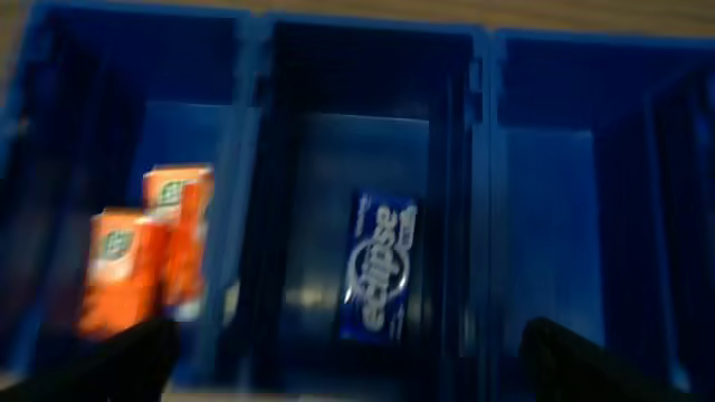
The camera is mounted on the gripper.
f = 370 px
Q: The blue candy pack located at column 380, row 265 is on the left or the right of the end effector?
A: right
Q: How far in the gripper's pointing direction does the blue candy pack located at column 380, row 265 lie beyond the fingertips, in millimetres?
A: around 76 mm
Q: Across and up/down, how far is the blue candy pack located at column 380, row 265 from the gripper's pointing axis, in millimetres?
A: right 11 mm and down 41 mm
